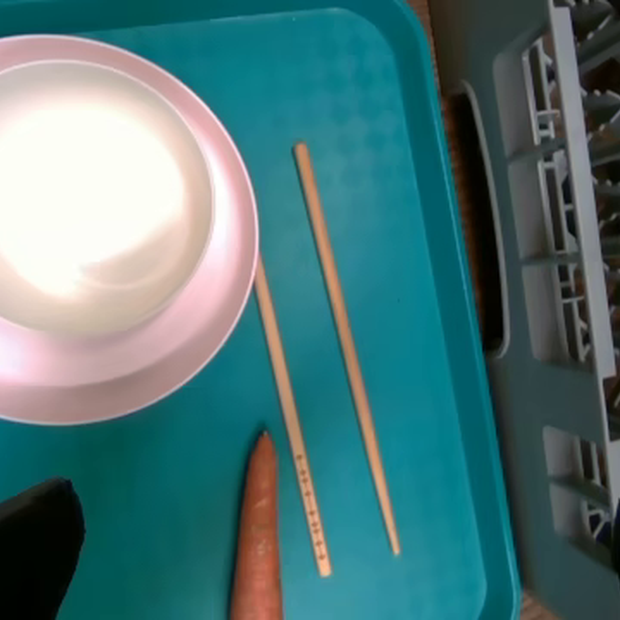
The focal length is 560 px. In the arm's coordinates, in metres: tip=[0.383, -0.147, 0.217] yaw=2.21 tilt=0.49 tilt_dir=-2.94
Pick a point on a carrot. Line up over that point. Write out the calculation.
Carrot: at (257, 588)
Where the gripper would land: (258, 365)
Offset right in the image ≈ -0.001 m
Offset up in the image ≈ -0.114 m
Image right, in the arm's axes = (cos(yaw), sin(yaw)) = (cos(2.21), sin(2.21)) = (-0.597, 0.803)
Image up, in the arm's axes = (-sin(yaw), cos(yaw)) = (-0.803, -0.597)
Move = offset right * image right + offset up * image up = -0.001 * (-0.597, 0.803) + (-0.114) * (-0.803, -0.597) = (0.092, 0.067) m
New position = tip + move = (0.383, -0.147) + (0.092, 0.067) = (0.475, -0.080) m
Distance to move = sqrt(0.092^2 + 0.067^2) = 0.114 m
Lined up before the move (within 0.02 m)? 0.114 >= 0.02, so no
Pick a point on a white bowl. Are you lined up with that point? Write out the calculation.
White bowl: at (66, 188)
Where the gripper would land: (258, 365)
Offset right in the image ≈ -0.098 m
Offset up in the image ≈ 0.091 m
Image right, in the arm's axes = (cos(yaw), sin(yaw)) = (cos(2.21), sin(2.21)) = (-0.597, 0.803)
Image up, in the arm's axes = (-sin(yaw), cos(yaw)) = (-0.803, -0.597)
Move = offset right * image right + offset up * image up = -0.098 * (-0.597, 0.803) + 0.091 * (-0.803, -0.597) = (-0.015, -0.133) m
New position = tip + move = (0.383, -0.147) + (-0.015, -0.133) = (0.368, -0.280) m
Distance to move = sqrt((-0.015)^2 + (-0.133)^2) = 0.134 m
Lined up (within 0.02 m)? 0.134 >= 0.02, so no
